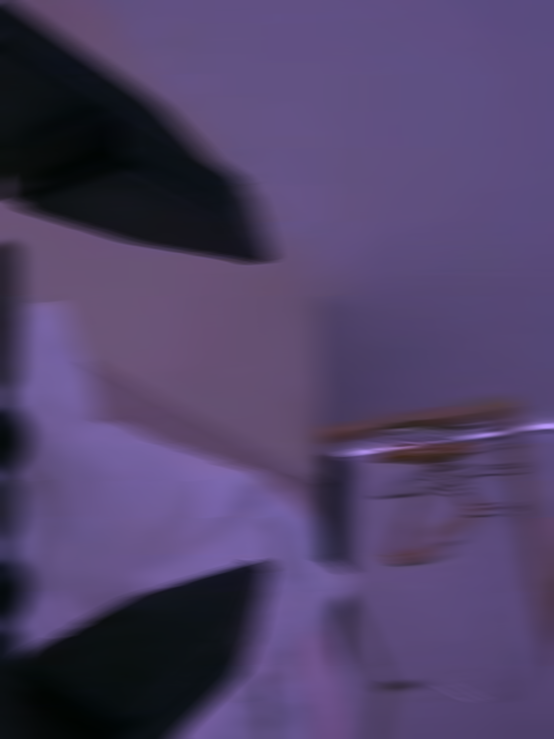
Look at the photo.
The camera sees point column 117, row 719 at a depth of 6.1 centimetres.
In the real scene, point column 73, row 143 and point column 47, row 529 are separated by 28.7 centimetres, point to point.
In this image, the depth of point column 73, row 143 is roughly 6.3 centimetres.
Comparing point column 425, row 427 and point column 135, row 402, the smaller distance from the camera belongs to point column 135, row 402.
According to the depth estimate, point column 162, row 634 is 7.9 centimetres from the camera.
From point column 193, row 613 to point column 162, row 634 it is 0.8 centimetres.
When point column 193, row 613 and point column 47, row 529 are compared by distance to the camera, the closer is point column 193, row 613.
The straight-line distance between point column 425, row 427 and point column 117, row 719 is 71.9 centimetres.
